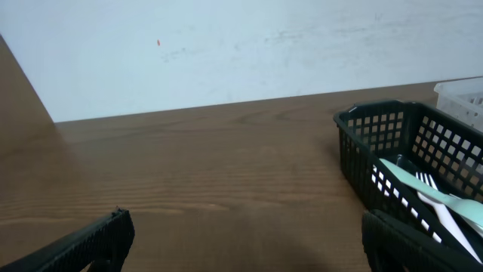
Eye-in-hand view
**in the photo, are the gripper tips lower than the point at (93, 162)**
Yes

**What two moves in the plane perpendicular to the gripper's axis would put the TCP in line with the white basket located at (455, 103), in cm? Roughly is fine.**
Right by 28 cm, then down by 3 cm

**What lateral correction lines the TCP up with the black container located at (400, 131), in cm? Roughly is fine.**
Right by 23 cm

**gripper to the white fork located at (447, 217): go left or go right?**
Right

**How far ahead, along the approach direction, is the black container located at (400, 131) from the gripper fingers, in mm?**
250 mm

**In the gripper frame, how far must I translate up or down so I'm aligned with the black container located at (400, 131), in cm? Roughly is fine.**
Down by 8 cm

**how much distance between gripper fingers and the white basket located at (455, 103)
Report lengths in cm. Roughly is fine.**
37 cm

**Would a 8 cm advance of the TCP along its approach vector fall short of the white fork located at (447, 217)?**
Yes

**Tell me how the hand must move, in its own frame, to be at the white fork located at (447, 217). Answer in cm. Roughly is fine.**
Right by 21 cm, then down by 12 cm, then forward by 12 cm

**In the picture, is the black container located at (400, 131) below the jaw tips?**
No

